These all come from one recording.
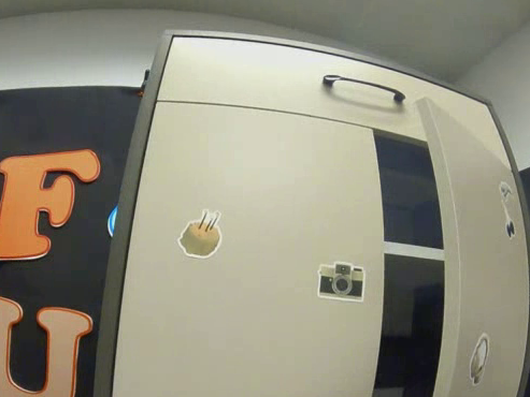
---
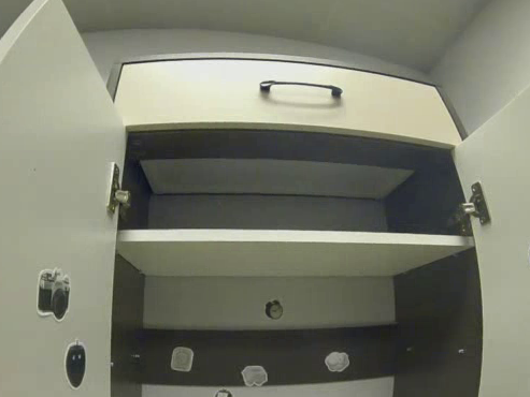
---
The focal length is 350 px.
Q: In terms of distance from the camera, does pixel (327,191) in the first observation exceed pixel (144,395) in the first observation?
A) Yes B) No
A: A) Yes
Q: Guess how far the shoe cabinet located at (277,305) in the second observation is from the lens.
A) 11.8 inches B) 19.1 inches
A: B) 19.1 inches
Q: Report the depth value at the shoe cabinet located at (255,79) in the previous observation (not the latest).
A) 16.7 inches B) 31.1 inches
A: A) 16.7 inches
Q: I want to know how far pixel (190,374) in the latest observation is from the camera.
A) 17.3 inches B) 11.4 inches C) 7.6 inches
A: A) 17.3 inches
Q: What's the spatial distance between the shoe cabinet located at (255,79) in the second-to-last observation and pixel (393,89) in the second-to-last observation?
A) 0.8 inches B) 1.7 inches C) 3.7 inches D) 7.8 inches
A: D) 7.8 inches
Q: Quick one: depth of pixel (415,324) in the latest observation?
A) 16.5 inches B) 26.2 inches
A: A) 16.5 inches
